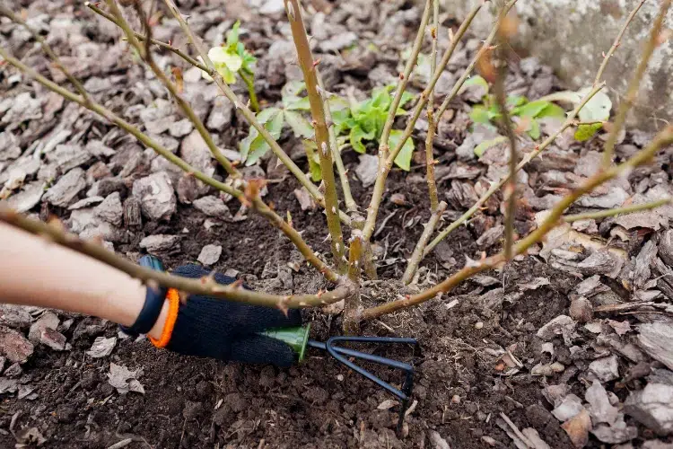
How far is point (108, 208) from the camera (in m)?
0.939
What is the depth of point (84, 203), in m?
0.957
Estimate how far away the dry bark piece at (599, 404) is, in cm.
72.2
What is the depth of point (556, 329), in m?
0.790
